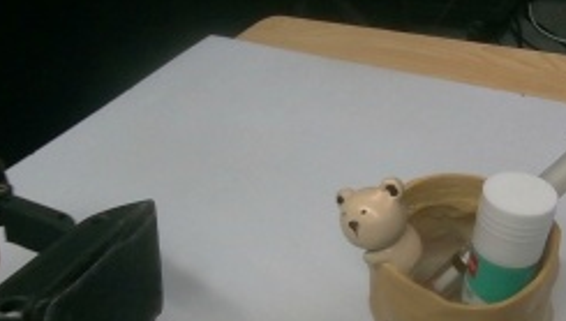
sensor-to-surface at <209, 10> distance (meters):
1.340
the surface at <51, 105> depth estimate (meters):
1.072
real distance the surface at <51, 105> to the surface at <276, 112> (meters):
0.768
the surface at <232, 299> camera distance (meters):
0.306
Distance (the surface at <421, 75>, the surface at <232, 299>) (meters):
0.258
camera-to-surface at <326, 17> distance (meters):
1.596
